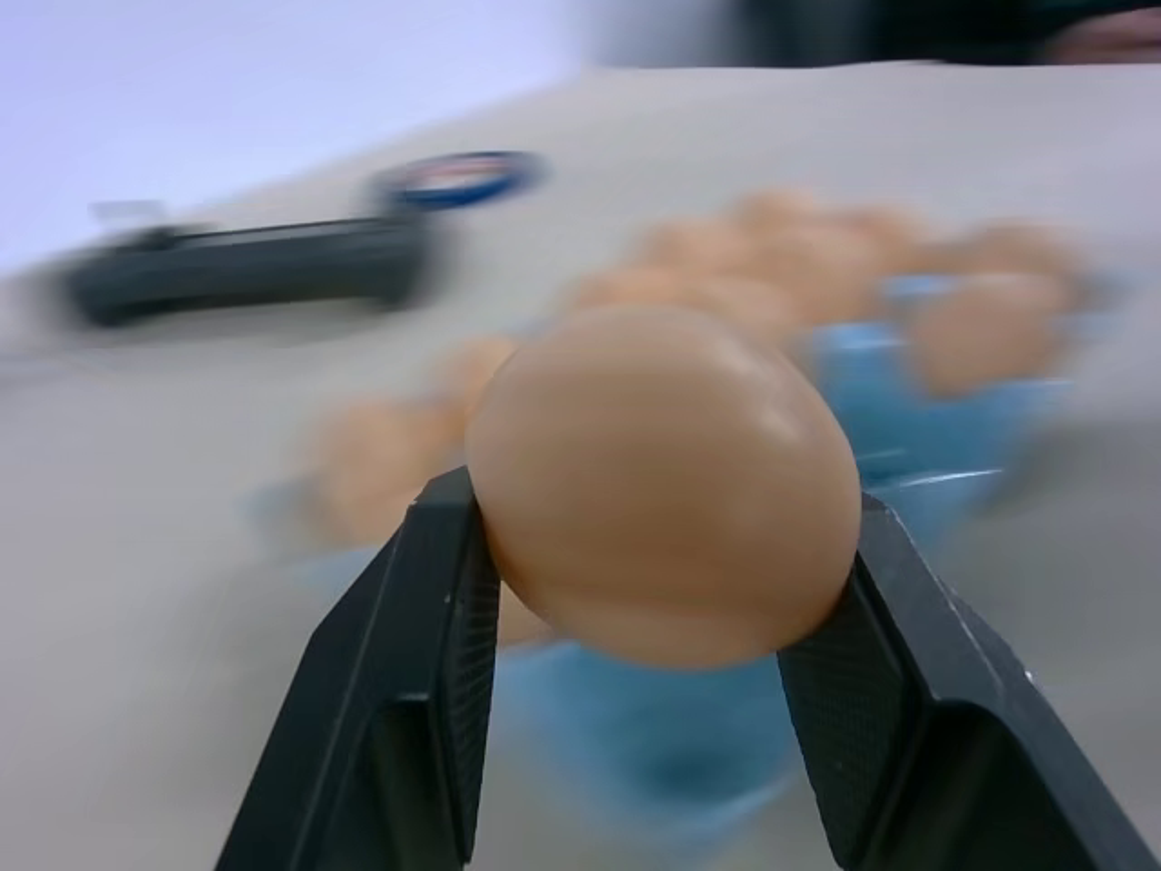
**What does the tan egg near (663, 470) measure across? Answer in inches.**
1.6 in

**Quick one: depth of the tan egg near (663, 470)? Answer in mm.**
70 mm

